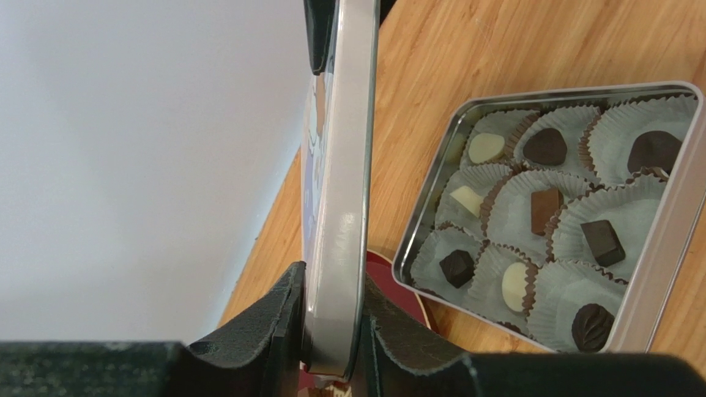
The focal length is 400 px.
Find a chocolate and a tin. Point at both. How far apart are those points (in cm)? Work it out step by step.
Chocolate: at (602, 242), depth: about 25.9 cm
Tin: at (666, 266), depth: about 23.2 cm
Gap in the image plane: about 2.4 cm
Depth gap = 25.9 - 23.2 = 2.7 cm
Distance = sqrt(gap in the image plane^2 + depth gap^2) = sqrt(2.4^2 + 2.7^2) = 3.6 cm
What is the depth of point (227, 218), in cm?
71.5
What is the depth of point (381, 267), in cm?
44.6
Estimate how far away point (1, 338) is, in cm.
59.2
